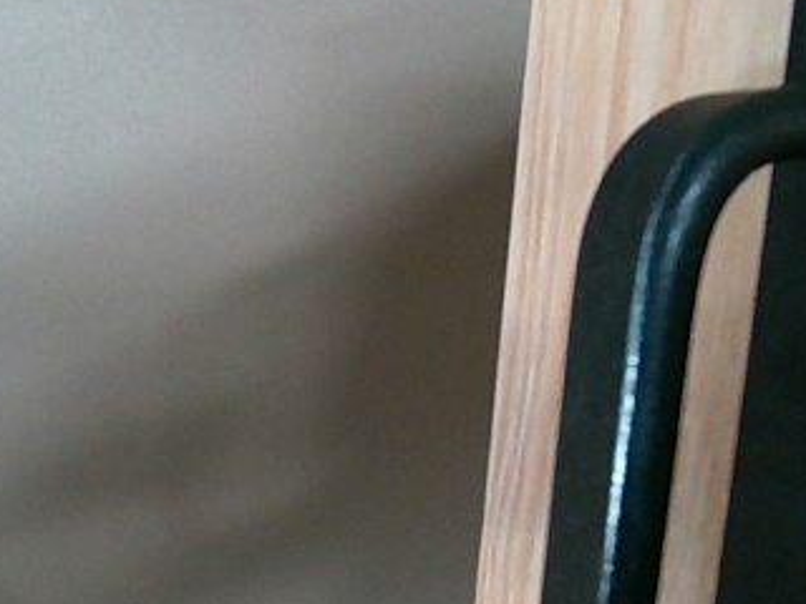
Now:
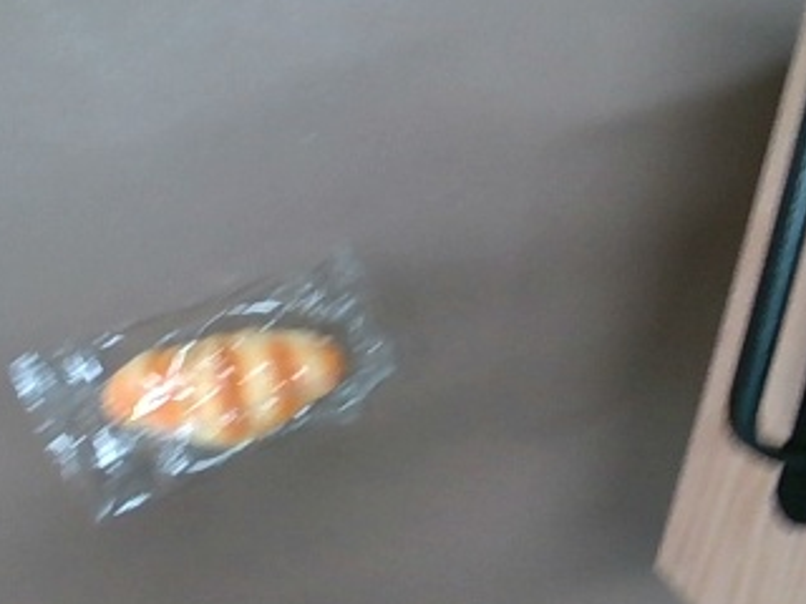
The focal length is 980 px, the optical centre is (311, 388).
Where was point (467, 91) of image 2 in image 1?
[13, 260]
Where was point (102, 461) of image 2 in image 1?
out of view
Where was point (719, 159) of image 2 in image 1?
[435, 295]
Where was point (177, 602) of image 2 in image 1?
out of view
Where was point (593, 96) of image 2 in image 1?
[225, 235]
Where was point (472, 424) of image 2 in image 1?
out of view
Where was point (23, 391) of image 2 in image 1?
out of view
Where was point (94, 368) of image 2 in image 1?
out of view
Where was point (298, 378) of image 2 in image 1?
out of view
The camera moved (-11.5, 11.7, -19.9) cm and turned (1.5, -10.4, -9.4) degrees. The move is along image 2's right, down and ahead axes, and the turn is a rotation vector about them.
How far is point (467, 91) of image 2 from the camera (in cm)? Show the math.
In image 1: (13, 260)
Lens distortion: small
Without the rotation = (13, 260) rotated by (-1.5, 10.4, 9.4) degrees = (221, 259)
Shift in x = 221 − 467 = -246 px
Pixels from centre = 221 − 311 = -90 px
Depth = (focal length × move right − pixels from centre × move ahead) / shift = (980 × (-11.5) − (-90) × (-19.9)) / (-246) = (-11270 − 1791) / (-246) = -13061 / (-246) = 53.1 cm
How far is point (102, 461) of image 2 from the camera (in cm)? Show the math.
In image 1: out of view, so can't triangulate
Depth by eye ≈ 56.2 cm
